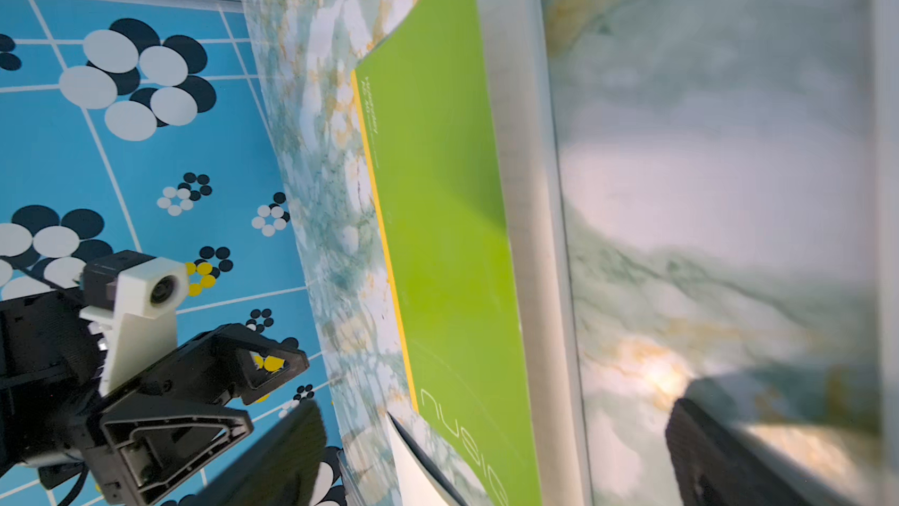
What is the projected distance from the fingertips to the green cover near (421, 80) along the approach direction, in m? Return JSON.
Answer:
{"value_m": 0.094}
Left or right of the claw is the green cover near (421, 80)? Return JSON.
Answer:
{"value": "left"}
